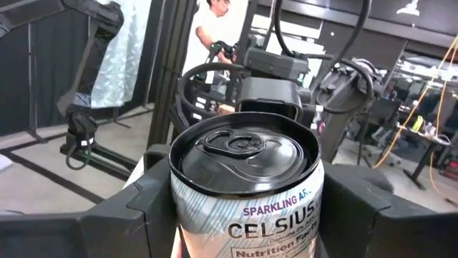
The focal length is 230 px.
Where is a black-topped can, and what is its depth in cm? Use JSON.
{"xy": [247, 165], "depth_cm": 8.0}
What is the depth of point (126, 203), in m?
0.063
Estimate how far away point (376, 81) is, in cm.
43.6
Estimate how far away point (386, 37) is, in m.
3.434
